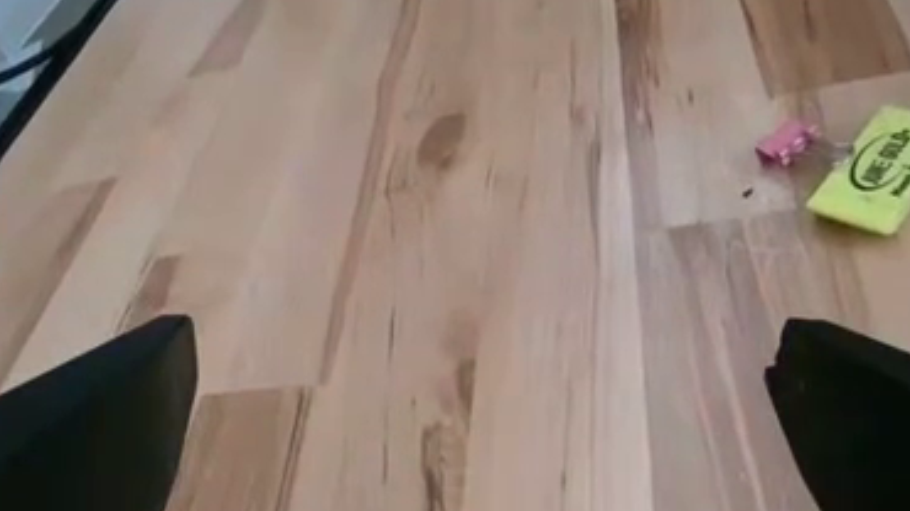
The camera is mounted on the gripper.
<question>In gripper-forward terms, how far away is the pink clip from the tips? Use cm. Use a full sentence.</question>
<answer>The along-axis distance from the fingertips to the pink clip works out to 12.8 centimetres.</answer>
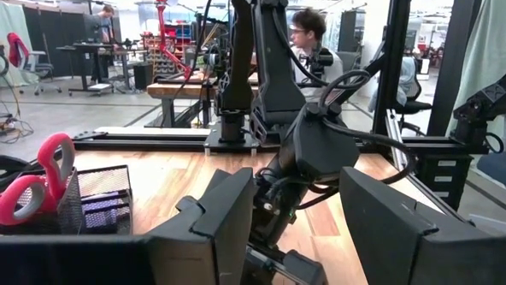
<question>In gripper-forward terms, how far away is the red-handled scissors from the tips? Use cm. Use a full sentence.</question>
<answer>The along-axis distance from the fingertips to the red-handled scissors works out to 11.5 centimetres.</answer>
